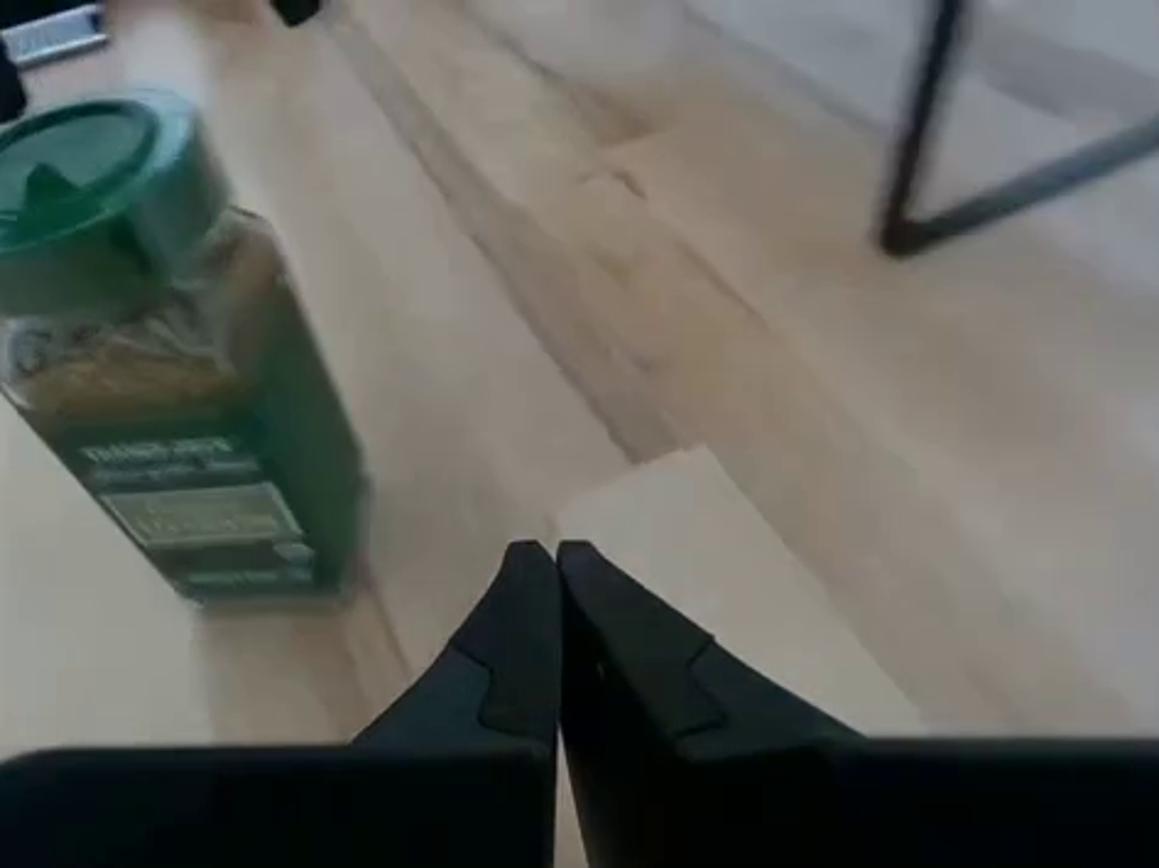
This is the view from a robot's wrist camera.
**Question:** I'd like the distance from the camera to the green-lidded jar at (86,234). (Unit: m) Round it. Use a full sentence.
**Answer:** In this image, the depth of the green-lidded jar at (86,234) is roughly 0.11 metres.

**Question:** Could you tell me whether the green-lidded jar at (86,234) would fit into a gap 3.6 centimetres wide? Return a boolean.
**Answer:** False

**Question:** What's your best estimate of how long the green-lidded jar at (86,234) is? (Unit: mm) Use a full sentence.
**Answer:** Measured end to end, the green-lidded jar at (86,234) is approximately 106 millimetres.

